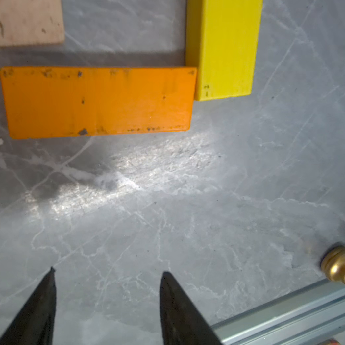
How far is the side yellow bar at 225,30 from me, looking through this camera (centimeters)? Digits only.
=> 10.8
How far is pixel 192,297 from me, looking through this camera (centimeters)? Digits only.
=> 19.1
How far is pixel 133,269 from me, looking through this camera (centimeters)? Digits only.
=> 15.5
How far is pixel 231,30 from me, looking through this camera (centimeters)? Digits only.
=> 10.9
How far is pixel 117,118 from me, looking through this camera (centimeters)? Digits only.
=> 9.9
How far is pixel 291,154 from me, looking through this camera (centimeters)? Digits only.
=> 17.5
